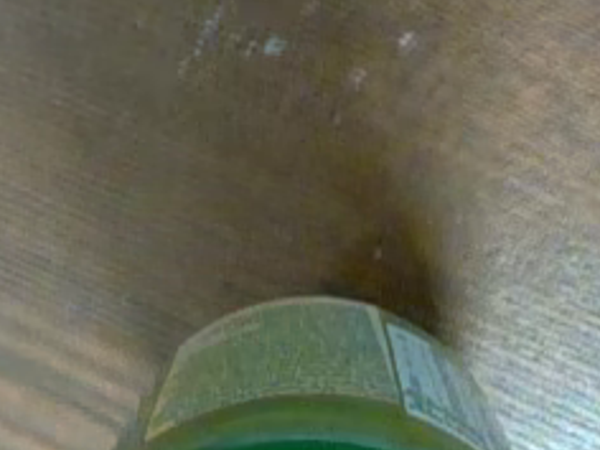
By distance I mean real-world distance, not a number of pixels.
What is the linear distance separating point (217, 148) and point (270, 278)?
28mm

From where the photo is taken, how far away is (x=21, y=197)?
6.68 inches

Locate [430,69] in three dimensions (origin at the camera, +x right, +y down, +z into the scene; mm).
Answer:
(24, -29, 155)

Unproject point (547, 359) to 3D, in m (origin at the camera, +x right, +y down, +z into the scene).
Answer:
(0.050, 0.027, 0.164)

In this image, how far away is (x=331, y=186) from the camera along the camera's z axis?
0.532ft

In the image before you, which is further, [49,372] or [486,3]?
[49,372]

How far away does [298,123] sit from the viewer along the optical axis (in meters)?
0.16

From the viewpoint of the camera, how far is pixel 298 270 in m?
0.17

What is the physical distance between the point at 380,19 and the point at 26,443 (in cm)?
11.9

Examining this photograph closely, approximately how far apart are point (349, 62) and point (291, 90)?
0.01 metres

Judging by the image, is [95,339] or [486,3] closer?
[486,3]

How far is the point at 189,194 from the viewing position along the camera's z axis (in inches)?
6.52

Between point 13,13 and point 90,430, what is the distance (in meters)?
0.09

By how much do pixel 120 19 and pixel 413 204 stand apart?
67 mm

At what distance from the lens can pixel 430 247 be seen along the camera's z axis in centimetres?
16.2

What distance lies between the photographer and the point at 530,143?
156 mm

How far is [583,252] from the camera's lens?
0.16 m

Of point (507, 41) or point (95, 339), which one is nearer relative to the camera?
point (507, 41)

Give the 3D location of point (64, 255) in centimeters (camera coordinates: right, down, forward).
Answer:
(-4.9, 0.6, 17.1)

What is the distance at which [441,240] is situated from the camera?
16.2 centimetres
